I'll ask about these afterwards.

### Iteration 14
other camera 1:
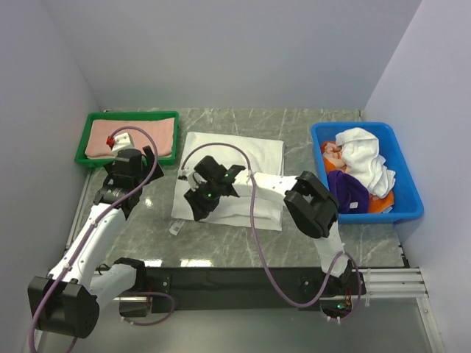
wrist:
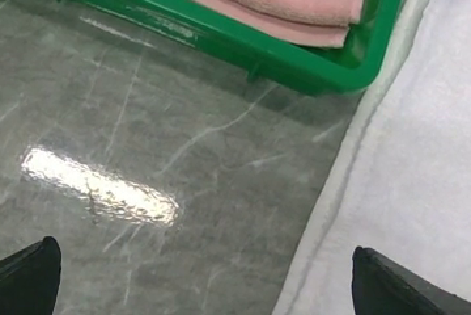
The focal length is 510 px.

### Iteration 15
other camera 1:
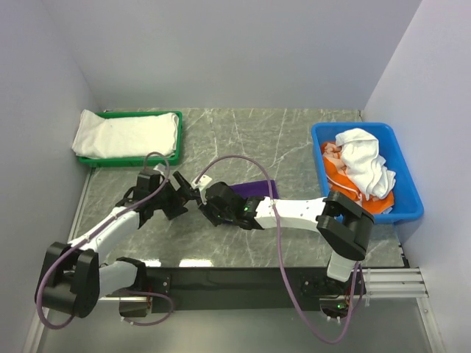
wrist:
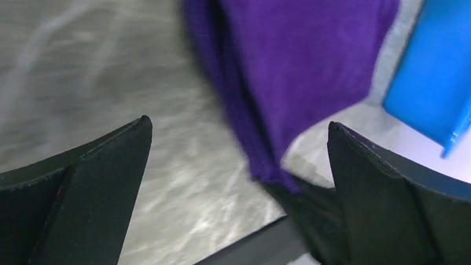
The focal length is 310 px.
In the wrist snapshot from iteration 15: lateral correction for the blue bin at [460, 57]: right
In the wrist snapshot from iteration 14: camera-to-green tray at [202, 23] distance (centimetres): 26.8
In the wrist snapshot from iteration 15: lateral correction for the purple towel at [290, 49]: right
